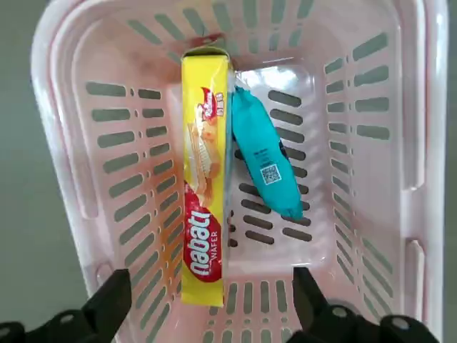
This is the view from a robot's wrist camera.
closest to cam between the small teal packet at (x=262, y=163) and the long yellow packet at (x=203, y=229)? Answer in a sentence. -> Of the small teal packet at (x=262, y=163) and the long yellow packet at (x=203, y=229), the lower depth value goes to the long yellow packet.
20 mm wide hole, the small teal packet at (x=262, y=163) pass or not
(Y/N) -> N
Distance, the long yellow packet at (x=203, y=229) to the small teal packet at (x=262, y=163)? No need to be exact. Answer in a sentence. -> Between the long yellow packet at (x=203, y=229) and the small teal packet at (x=262, y=163), the distance is 78 mm.
